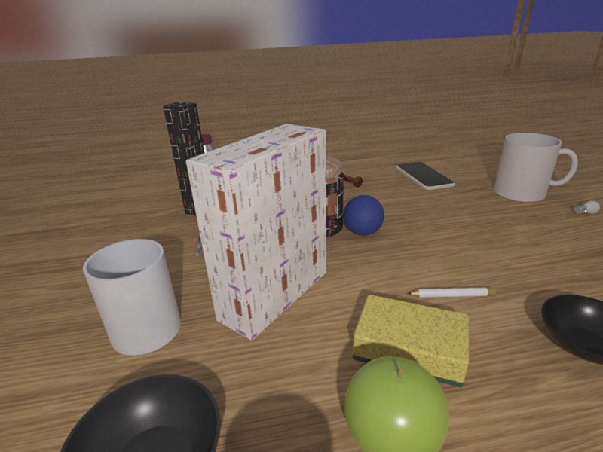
Input: I'm trying to figure out if the box near (261, 222) or the bulb near (588, 208) is closer to the camera. Which?
Output: The box is closer.
Input: Given 50 cm, is the mug near (136, 297) nearer the camera than that?
Output: Yep.
Input: Say which is more distant from the camera: pixel (221, 364) or pixel (512, 415).
Output: It would be pixel (221, 364).
Input: How far is pixel (164, 383) from me, looking through this camera (cm)?
Output: Somewhere near 35.3 cm.
Input: am i right that pixel (210, 410) is further from camera than pixel (152, 270)
Output: Nope.
Input: distance camera pixel (309, 200)
In cm, please.
Output: 45.9 cm from the camera.
Input: How far from the camera would you say pixel (272, 300) is (cm)?
Output: About 45.0 cm.
